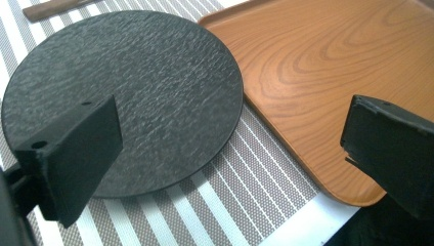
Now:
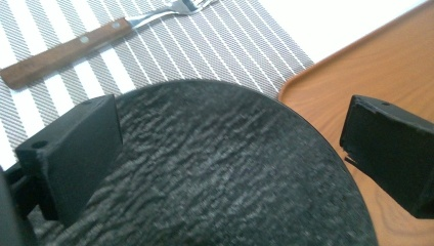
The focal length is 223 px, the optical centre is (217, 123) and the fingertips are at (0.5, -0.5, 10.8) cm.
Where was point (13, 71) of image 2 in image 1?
[30, 10]
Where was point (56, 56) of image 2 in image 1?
[57, 3]
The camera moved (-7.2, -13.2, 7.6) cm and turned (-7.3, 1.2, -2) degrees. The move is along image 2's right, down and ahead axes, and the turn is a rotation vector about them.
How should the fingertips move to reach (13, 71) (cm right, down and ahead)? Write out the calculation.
Same point in image 1: (30, 10)
Lens distortion: small
Without the rotation = (30, 10) rotated by (7.3, -1.2, 2) degrees = (11, -39)
Shift in y = -39 - 71 = -110 px
Pixels from centre = -39 - 123 = -162 px
Depth = (focal length * move down - pixels from centre * move ahead) / shift = (223 * (-13.2) - (-162) * 7.6) / (-110) = (-2943.6 - (-1231.2)) / (-110) = -1712.4 / (-110) = 15.6 cm
Right of the camera = (x - centre x) * depth / focal length = (13 - 217) * 15.6 / 223 = -14.3 cm
Down from the camera = (y - centre y) * depth / focal length = (71 - 123) * 15.6 / 223 = -3.6 cm
Offset = (right, down, depth) - fingertips = (-14.3, -3.6, 15.6) - (0.5, -0.5, 10.8) = (-14.8, -3.1, 4.8) cm
If I closed now, would that point be between the fingertips? no
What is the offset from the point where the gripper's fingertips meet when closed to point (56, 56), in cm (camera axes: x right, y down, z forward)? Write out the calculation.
Same point in image 1: (57, 3)
Lens distortion: small
Without the rotation = (57, 3) rotated by (7.3, -1.2, 2) degrees = (41, -45)
Shift in y = -45 - 56 = -101 px
Pixels from centre = -45 - 123 = -168 px
Depth = (focal length * move down - pixels from centre * move ahead) / shift = (223 * (-13.2) - (-168) * 7.6) / (-101) = (-2943.6 - (-1276.8)) / (-101) = -1666.8 / (-101) = 16.5 cm
Right of the camera = (x - centre x) * depth / focal length = (56 - 217) * 16.5 / 223 = -11.9 cm
Down from the camera = (y - centre y) * depth / focal length = (56 - 123) * 16.5 / 223 = -5.0 cm
Offset = (right, down, depth) - fingertips = (-11.9, -5.0, 16.5) - (0.5, -0.5, 10.8) = (-12.4, -4.5, 5.7) cm
If I closed now, would that point be between the fingertips? no
